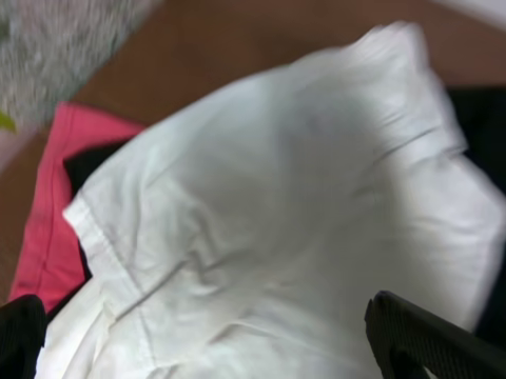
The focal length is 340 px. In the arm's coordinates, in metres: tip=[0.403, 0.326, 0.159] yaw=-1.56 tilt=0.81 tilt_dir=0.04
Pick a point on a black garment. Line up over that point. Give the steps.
Black garment: pixel (498, 117)
Where the gripper would land: (210, 314)
Offset right in the picture ≈ 0.224 m
Offset up in the picture ≈ 0.146 m
Picture right, in the arm's axes = (cos(yaw), sin(yaw)) = (cos(-1.56), sin(-1.56)) = (0.011, -1.000)
Picture up, in the arm's axes = (-sin(yaw), cos(yaw)) = (1.000, 0.011)
Move = offset right · picture right + offset up · picture up = 0.224 · (0.011, -1.000) + 0.146 · (1.000, 0.011) = (0.148, -0.222) m
Target = tip + move = (0.403, 0.326) + (0.148, -0.222) = (0.551, 0.104) m
Distance to move = √(0.148² + (-0.222)²) = 0.267 m
Lined up to begin with (within 0.02 m)? 0.267 ≥ 0.02, so no
